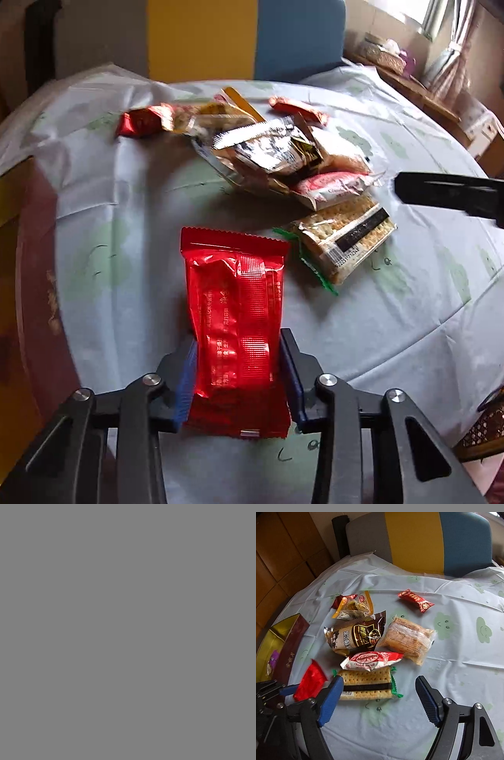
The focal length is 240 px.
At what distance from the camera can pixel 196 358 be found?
9.3cm

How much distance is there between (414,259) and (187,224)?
8.06 inches

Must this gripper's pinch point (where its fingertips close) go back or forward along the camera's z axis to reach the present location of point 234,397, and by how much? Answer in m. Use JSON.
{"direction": "back", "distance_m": 0.031}

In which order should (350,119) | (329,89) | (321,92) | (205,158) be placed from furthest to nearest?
(329,89) → (321,92) → (350,119) → (205,158)

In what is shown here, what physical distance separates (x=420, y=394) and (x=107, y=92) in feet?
1.889

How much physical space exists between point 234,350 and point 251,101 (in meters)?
0.318

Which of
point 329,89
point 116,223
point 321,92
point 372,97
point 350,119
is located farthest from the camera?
point 329,89

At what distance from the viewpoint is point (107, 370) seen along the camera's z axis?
107mm

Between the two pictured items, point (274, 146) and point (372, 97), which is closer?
point (274, 146)

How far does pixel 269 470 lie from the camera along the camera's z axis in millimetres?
91

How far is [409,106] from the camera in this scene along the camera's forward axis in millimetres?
565

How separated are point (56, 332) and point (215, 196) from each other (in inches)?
6.15

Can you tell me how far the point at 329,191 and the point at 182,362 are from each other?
6.24 inches

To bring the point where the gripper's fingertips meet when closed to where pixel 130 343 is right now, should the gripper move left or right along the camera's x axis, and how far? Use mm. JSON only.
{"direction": "left", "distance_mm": 64}

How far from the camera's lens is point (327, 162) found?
20.7 cm

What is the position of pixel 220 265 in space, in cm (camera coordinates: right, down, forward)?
(-1.5, 0.6, 11.5)

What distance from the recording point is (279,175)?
17.6 centimetres

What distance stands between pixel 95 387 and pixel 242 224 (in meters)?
0.148

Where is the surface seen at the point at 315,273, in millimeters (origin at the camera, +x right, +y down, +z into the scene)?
(44, 14, 159)

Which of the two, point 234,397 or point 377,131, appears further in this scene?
point 377,131

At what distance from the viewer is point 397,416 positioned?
0.167ft

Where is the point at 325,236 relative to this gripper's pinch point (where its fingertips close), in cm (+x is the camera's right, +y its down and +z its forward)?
(5.8, -5.6, 3.2)

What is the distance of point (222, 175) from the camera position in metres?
0.191

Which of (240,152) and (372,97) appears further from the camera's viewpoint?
(372,97)

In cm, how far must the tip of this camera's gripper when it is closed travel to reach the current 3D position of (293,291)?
4.6

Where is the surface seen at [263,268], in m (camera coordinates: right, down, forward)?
(0.006, 0.008, 0.119)

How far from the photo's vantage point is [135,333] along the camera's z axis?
0.406 ft
